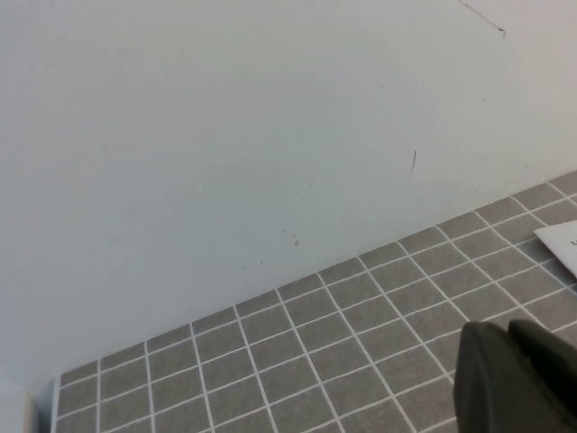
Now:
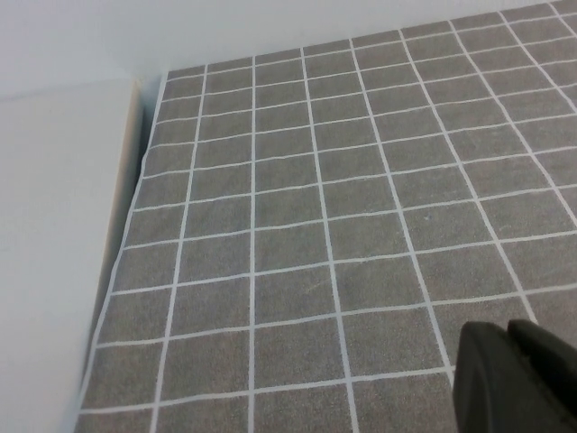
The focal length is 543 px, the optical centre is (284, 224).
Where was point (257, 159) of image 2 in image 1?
out of view
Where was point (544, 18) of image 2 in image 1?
[397, 262]
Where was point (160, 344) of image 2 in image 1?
out of view
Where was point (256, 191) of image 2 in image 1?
out of view
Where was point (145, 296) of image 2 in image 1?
out of view
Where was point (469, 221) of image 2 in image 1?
out of view
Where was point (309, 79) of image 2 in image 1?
[202, 365]
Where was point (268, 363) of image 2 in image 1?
out of view
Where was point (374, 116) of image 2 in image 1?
[269, 407]
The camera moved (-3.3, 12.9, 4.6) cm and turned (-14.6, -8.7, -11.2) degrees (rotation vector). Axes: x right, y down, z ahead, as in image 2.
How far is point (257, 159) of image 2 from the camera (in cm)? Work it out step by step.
In image 1: out of view, so can't triangulate
Estimated depth ~ 44.4 cm
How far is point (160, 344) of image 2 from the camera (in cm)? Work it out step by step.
In image 1: out of view, so can't triangulate
Estimated depth ~ 31.7 cm
